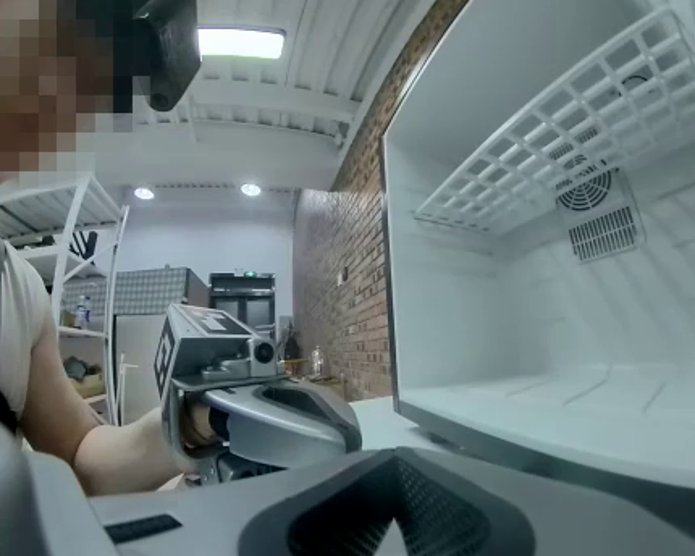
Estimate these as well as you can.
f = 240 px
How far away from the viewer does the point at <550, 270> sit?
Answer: 27.3 cm
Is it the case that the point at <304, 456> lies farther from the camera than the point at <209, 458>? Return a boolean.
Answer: false
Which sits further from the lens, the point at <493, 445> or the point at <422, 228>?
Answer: the point at <422, 228>
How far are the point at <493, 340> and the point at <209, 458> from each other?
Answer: 36.7 cm
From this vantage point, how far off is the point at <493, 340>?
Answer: 31.5 cm
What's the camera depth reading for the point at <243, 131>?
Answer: 251.4 cm
